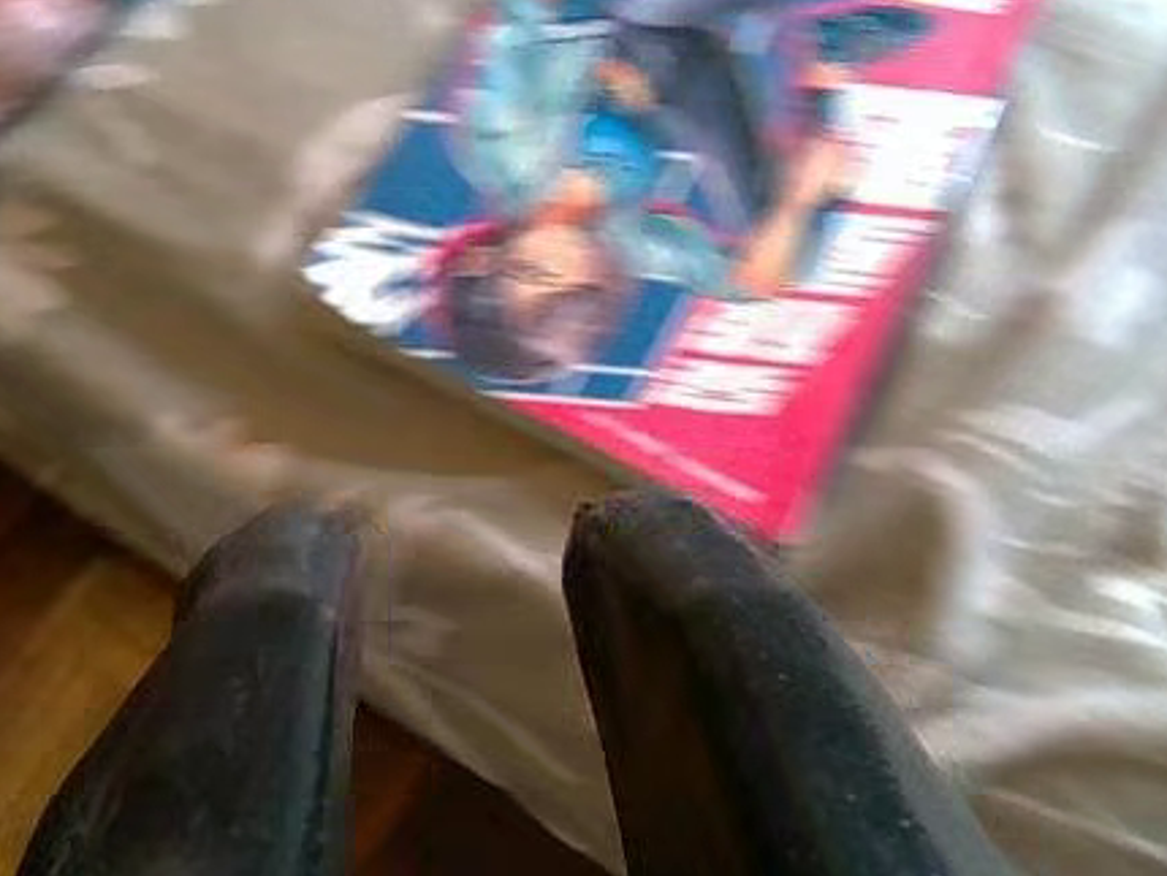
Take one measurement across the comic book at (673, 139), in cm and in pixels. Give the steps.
Physical span ≈ 14.9 cm
Edges: (466, 36), (928, 267)
Span in the image = √((928 - 466)² + (267 - 36)²) = 517 px
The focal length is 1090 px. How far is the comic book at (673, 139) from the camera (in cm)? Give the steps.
Distance = focal length × physical span / span in the image = 1090 × 14.9 / 517 = 31.4 cm
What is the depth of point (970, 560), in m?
0.291
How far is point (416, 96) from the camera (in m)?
0.315
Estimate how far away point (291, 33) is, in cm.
32.2
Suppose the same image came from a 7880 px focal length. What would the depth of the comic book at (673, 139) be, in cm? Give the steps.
Distance = focal length × physical span / span in the image = 7880 × 14.9 / 517 = 227.1 cm
